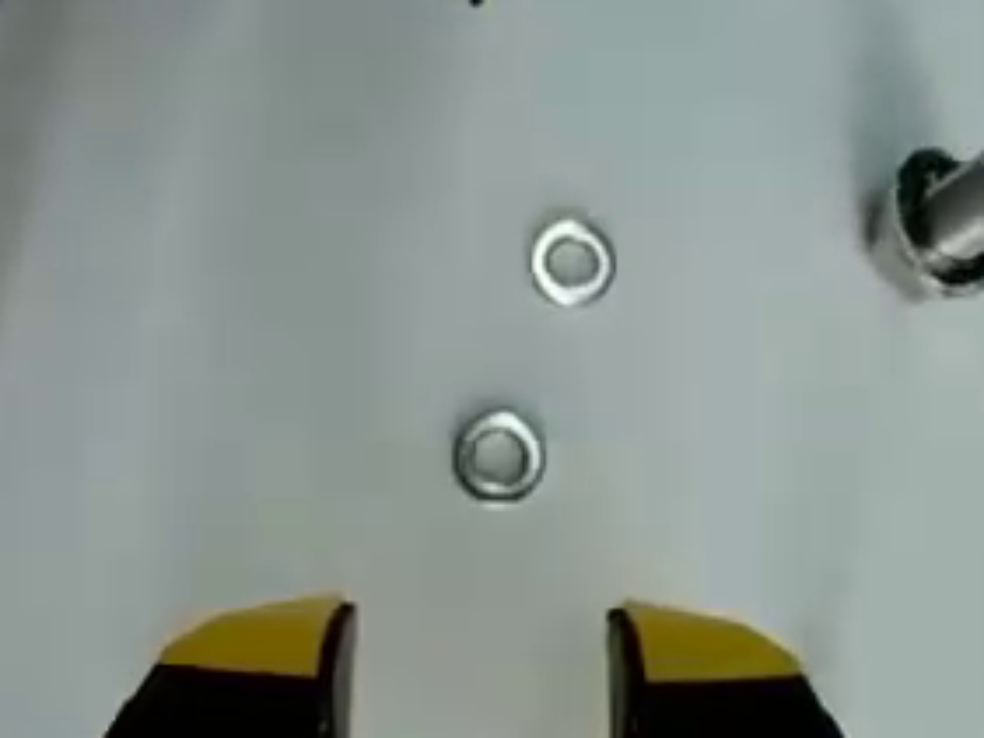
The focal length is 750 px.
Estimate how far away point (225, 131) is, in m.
0.172
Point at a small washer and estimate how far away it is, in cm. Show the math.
Position in the image: (572, 257)
Edge pixels: (570, 218), (570, 306)
Size in pixels = 306 − 218 = 88 px
Real size ≈ 2.0 cm
Distance from the camera = focal length × real size / size in pixels = 750 × 2.0 / 88 = 17.0 cm
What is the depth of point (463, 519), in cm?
14.9
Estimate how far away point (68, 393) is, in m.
0.157
